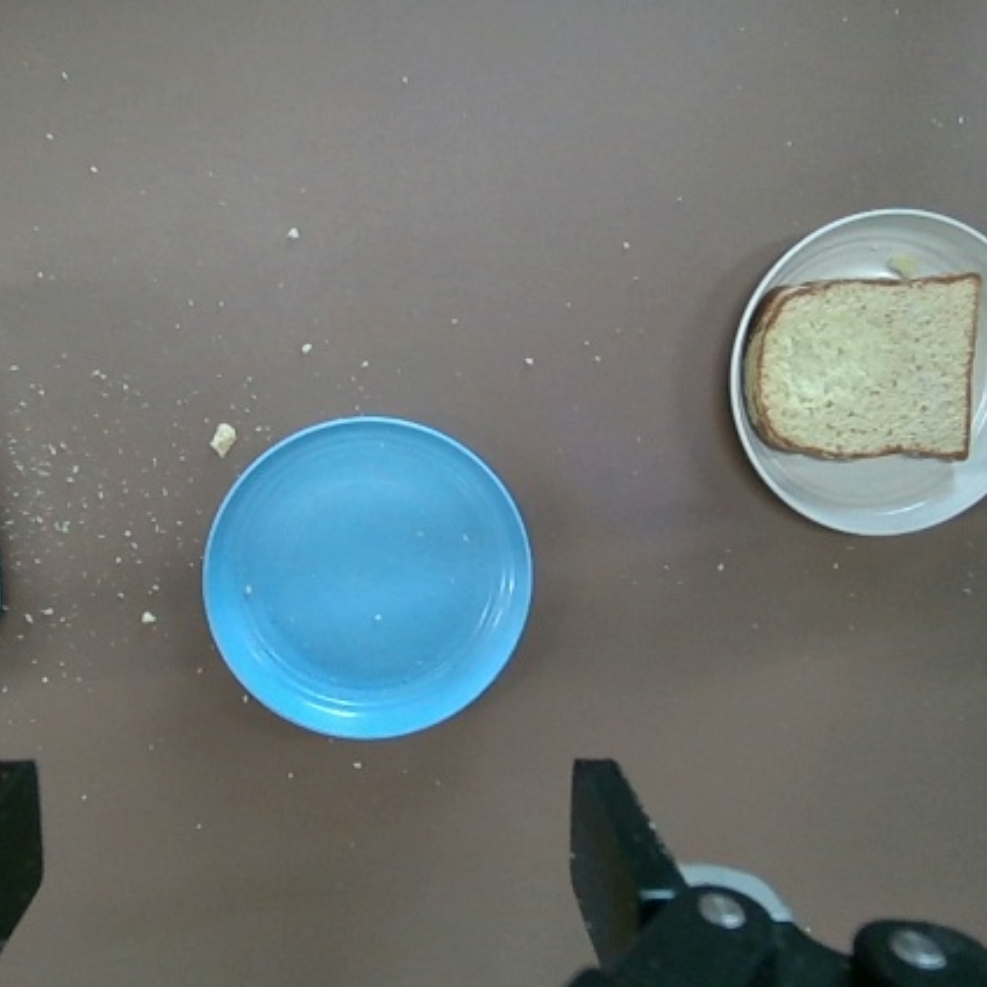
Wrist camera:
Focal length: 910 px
Which vertical edge of the picture, right or left, is nearest to the bread slice at (857, 371)? Answer: Right
Pulling the bread slice at (857, 371) toward the side edge of the photo it's closest to: right or left? Answer: Right
